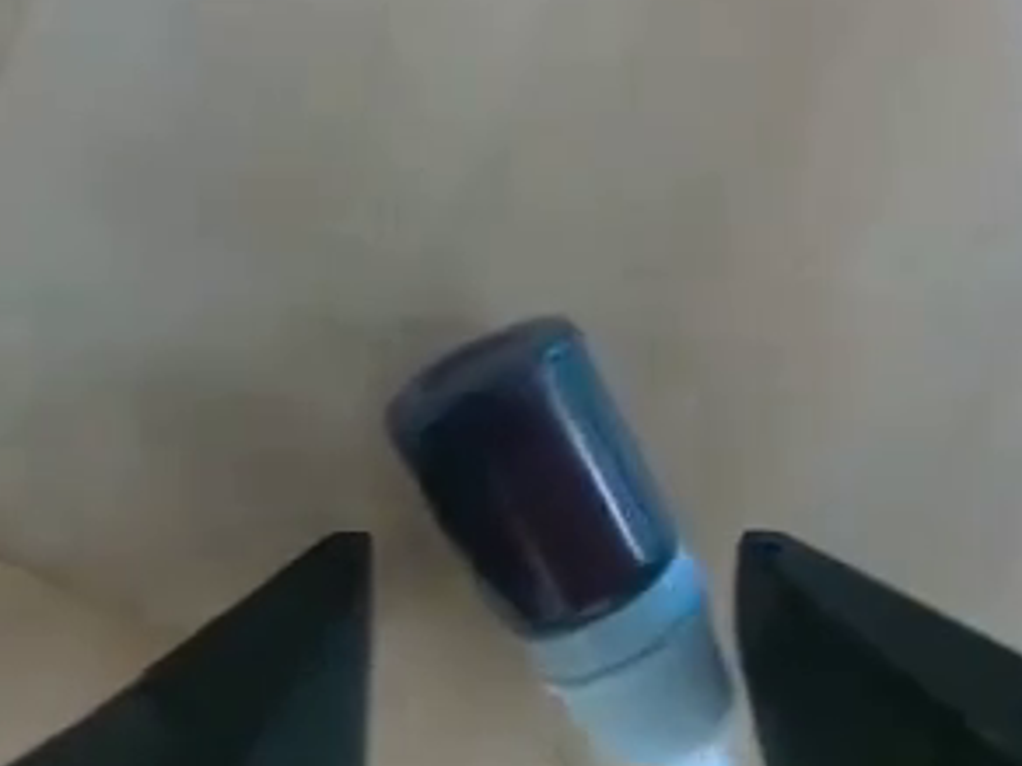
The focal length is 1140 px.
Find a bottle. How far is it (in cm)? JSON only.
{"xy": [512, 435], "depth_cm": 9.1}
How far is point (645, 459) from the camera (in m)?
0.109
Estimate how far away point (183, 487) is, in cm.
10.4
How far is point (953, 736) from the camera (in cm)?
6.8
